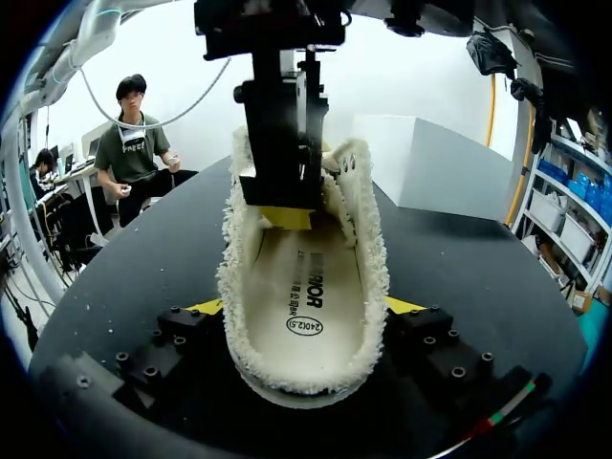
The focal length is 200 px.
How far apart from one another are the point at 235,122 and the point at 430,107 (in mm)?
1527

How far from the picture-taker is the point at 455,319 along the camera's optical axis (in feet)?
0.37

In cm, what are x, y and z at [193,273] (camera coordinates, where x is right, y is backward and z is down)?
(-9.1, -14.1, 3.7)

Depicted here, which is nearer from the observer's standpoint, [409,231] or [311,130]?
[311,130]

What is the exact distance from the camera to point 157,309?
0.10 meters

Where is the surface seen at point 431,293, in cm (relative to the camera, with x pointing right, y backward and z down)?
(10.4, -13.8, 5.4)

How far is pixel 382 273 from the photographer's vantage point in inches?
3.20

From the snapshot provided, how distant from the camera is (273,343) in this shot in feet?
0.25

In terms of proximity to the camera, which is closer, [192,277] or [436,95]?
[192,277]

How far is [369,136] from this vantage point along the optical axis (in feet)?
1.35

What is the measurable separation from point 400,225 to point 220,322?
0.23 metres

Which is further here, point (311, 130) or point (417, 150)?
point (417, 150)

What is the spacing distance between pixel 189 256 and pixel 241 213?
0.10 meters

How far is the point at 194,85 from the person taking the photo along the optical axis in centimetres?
109.4

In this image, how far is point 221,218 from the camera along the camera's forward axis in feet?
0.72

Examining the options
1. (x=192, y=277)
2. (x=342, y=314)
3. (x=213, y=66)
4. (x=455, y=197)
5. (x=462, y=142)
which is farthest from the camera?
(x=213, y=66)

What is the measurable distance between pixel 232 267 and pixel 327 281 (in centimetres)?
5.3

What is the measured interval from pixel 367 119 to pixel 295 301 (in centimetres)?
46.1

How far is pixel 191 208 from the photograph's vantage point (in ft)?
0.78

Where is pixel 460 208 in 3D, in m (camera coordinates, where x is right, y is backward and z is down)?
(0.279, -0.288, -0.035)

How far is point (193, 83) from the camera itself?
3.555ft

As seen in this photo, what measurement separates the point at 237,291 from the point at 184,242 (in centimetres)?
13.7

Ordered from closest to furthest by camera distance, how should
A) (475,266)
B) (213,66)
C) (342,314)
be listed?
1. (342,314)
2. (475,266)
3. (213,66)
